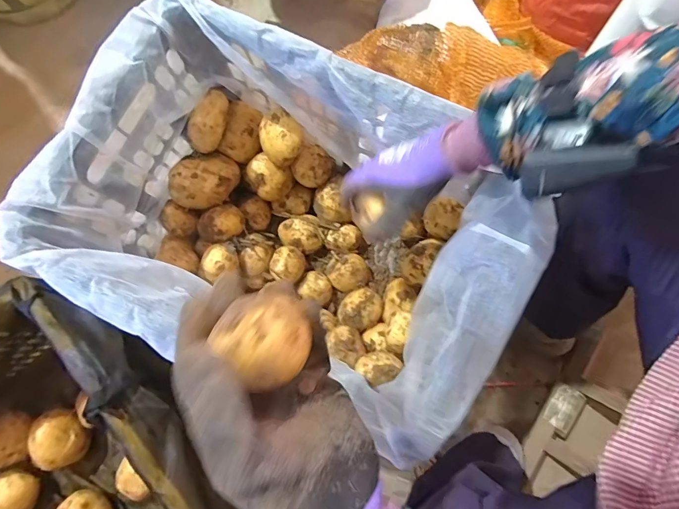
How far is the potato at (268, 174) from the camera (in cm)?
61.6
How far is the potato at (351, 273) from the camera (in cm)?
63.9
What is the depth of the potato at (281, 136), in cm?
56.9
